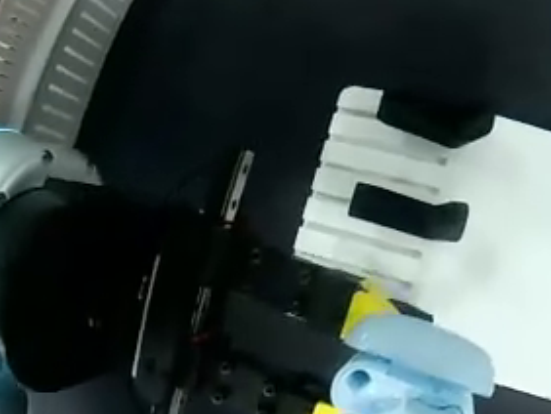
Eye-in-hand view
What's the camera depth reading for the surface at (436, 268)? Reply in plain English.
Looking through the camera, the surface at (436, 268) is about 22.5 centimeters away.
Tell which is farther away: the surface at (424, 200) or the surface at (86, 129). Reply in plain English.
Of the surface at (424, 200) and the surface at (86, 129), the more distant from the viewpoint is the surface at (86, 129).
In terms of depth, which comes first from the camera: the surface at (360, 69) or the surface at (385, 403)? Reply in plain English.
Between the surface at (360, 69) and the surface at (385, 403), the one that comes first in depth is the surface at (385, 403).
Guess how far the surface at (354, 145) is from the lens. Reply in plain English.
The range from the camera to the surface at (354, 145) is 26.1 centimeters.
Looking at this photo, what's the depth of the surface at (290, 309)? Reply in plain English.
Seen from the camera, the surface at (290, 309) lies at a depth of 14.8 centimeters.
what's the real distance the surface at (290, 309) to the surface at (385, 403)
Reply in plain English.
The surface at (385, 403) lies at a distance from the surface at (290, 309) of about 4.9 centimeters.
